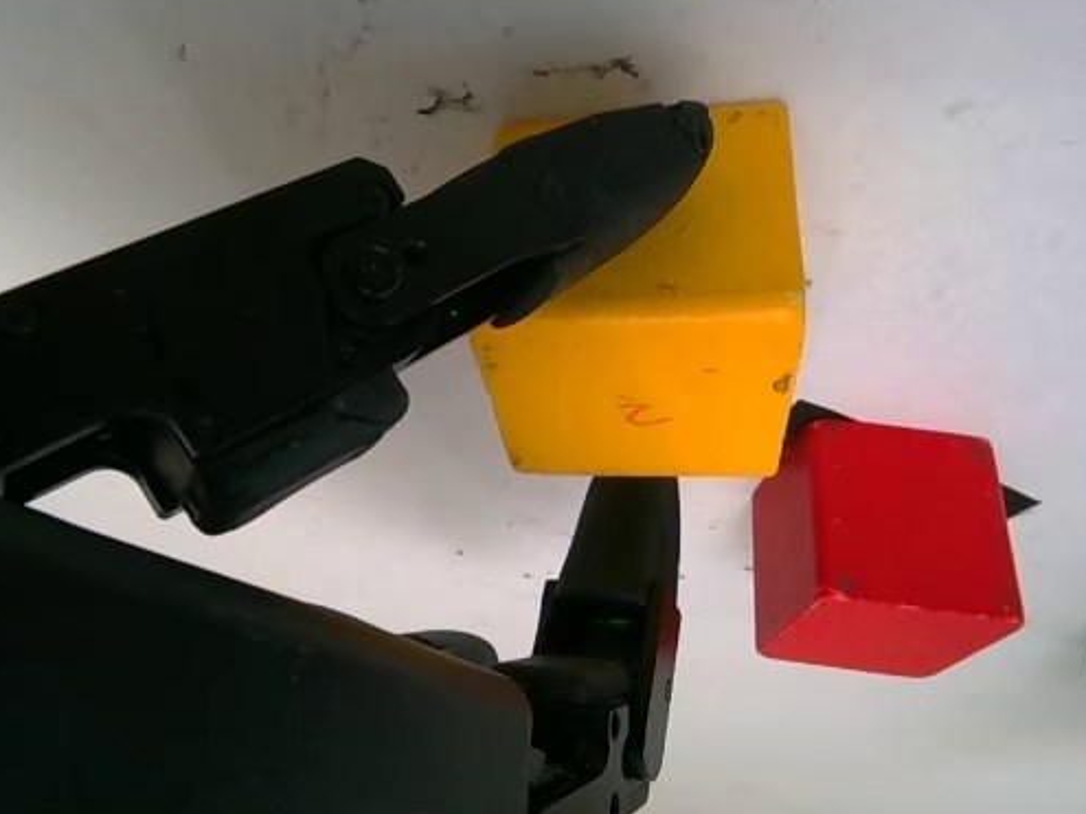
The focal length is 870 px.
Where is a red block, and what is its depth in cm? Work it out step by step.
Location: (880, 543)
Edges: (755, 549), (1010, 549)
Size in pixels = 1010 − 755 = 255 px
Actual size ≈ 6.0 cm
Distance = focal length × actual size ÷ size in pixels = 870 × 6.0 ÷ 255 = 20.5 cm
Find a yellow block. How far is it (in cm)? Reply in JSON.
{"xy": [657, 367], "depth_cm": 13.3}
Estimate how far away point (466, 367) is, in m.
0.221
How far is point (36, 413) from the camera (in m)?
0.072
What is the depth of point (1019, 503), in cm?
23.7
